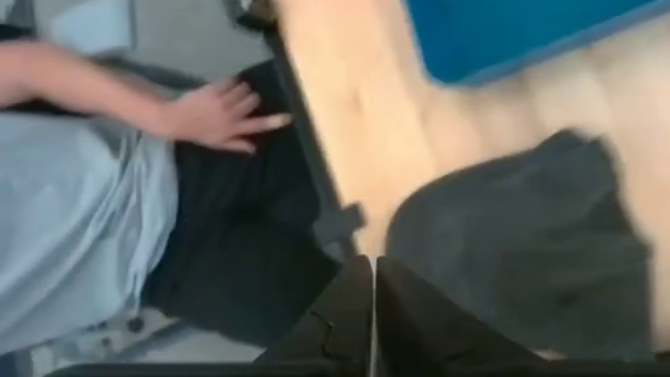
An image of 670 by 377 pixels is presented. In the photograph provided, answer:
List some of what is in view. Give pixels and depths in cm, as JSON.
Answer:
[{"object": "person", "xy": [48, 159], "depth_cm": 58.5}]

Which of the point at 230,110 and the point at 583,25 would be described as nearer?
the point at 583,25

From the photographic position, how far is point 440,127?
396 millimetres

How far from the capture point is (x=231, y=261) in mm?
708

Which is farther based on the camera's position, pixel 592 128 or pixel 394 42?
pixel 394 42

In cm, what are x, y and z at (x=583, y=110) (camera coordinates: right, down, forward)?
(19.6, -6.2, 33.7)

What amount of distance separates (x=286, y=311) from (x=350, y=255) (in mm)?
294

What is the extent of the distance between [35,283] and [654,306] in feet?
2.29

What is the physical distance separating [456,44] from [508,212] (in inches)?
5.91

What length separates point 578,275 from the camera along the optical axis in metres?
0.32

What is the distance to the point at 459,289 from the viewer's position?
36.2cm

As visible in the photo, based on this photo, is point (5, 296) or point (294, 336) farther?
point (5, 296)

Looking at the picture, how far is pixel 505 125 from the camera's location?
36.8 centimetres

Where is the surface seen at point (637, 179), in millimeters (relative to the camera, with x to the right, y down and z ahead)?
(229, -7, 321)

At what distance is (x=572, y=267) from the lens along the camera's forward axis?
318mm

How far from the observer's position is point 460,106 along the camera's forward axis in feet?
1.27

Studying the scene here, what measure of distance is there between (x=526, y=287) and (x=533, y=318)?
23 mm

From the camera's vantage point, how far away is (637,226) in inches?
12.57
